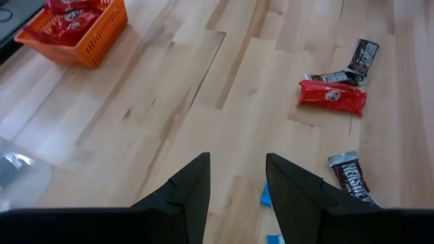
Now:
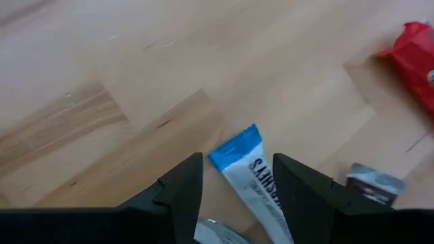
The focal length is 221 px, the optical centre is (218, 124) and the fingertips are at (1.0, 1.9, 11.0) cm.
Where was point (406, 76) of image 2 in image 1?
[319, 103]
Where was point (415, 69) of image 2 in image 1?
[319, 99]
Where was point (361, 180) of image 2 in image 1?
[337, 164]
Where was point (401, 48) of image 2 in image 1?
[305, 94]
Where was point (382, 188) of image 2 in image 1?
[349, 160]
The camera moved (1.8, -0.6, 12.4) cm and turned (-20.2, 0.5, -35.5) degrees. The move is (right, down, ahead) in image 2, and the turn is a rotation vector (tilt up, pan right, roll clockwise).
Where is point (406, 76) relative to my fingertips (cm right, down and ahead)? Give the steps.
Same point in image 1: (319, 103)
Lens distortion: small
With the camera's turn undone = (319, 103) rotated by (20.2, -0.5, 35.5) degrees = (338, 92)
Parallax in x = 338 − 406 = -68 px
Pixels from centre = 338 − 218 = 120 px
Depth = (focal length × move right − pixels from centre × move ahead) ÷ parallax = (221 × 1.8 − 120 × 12.4) ÷ (-68) = (397.8 − 1488) ÷ (-68) = -1090.2 ÷ (-68) = 16.0 cm
Right of the camera ≈ 13.8 cm
Down from the camera ≈ -3.5 cm
From the fingertips = (right, down, depth) − fingertips = (13.8, -3.5, 16.0) − (1.0, 1.9, 11.0) = (12.8, -5.4, 5.0) cm
Between the fingers? no
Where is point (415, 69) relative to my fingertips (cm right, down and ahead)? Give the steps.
Same point in image 1: (319, 99)
Lens distortion: small
With the camera's turn undone = (319, 99) rotated by (20.2, -0.5, 35.5) degrees = (342, 89)
Parallax in x = 342 − 415 = -73 px
Pixels from centre = 342 − 218 = 124 px
Depth = (focal length × move right − pixels from centre × move ahead) ÷ parallax = (221 × 1.8 − 124 × 12.4) ÷ (-73) = (397.8 − 1537.6) ÷ (-73) = -1139.8 ÷ (-73) = 15.6 cm
Right of the camera ≈ 14.1 cm
Down from the camera ≈ -3.9 cm
From the fingertips = (right, down, depth) − fingertips = (14.1, -3.9, 15.6) − (1.0, 1.9, 11.0) = (13.1, -5.8, 4.6) cm
Between the fingers? no
